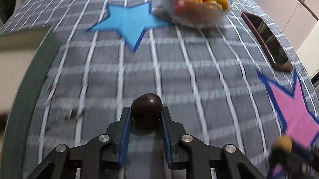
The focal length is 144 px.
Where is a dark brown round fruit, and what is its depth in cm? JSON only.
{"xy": [146, 108], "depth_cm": 10.7}
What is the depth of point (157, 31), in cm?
19.7
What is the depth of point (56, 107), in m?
0.124
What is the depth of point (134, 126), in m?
0.123
